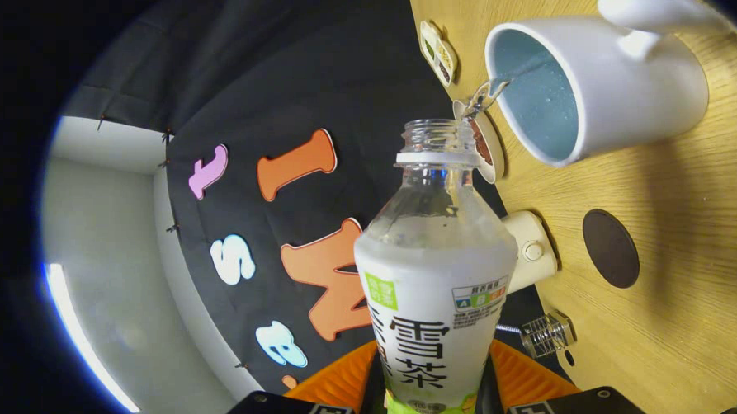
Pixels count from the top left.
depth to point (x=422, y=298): 73 millimeters
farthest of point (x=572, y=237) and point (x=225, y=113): Point (x=225, y=113)
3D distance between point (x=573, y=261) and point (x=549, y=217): 81 millimeters
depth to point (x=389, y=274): 76 millimeters
